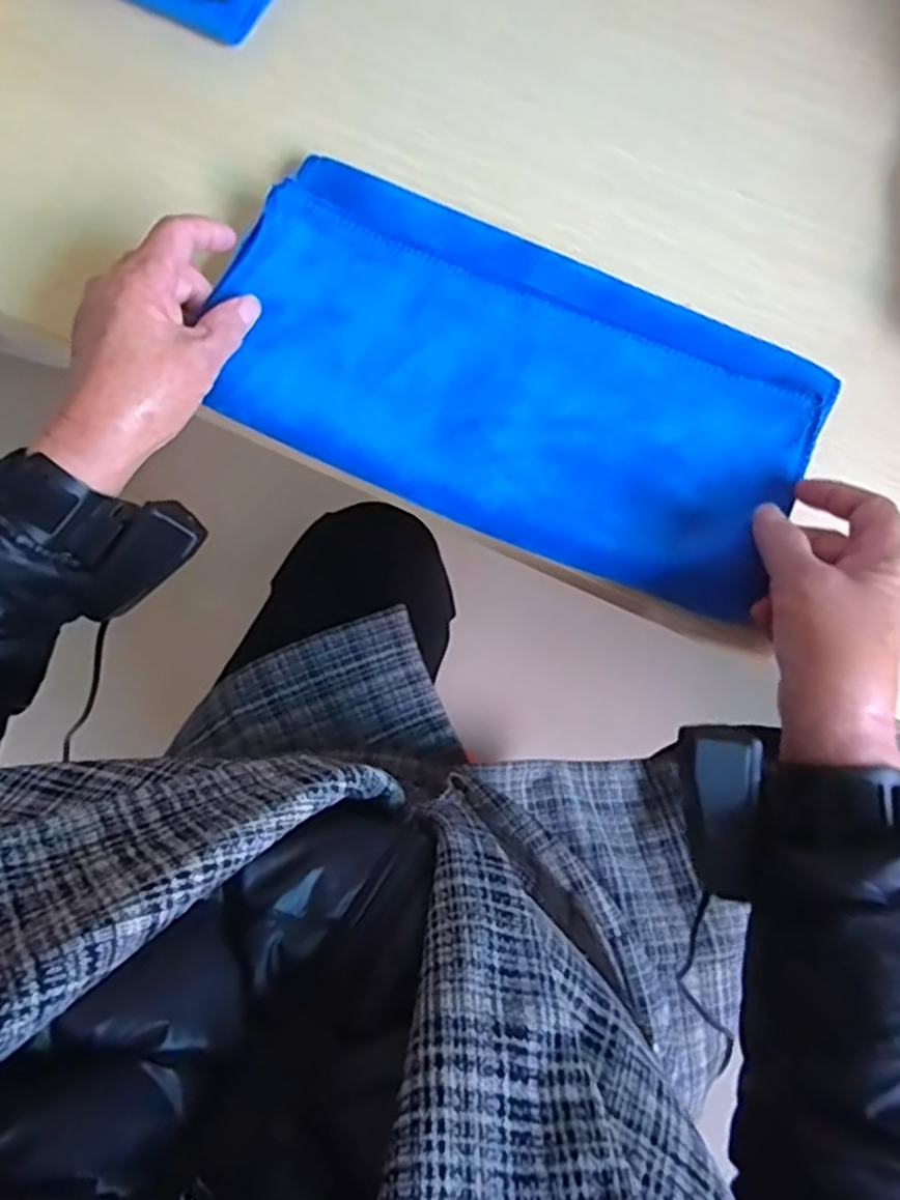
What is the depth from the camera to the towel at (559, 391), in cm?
40.2
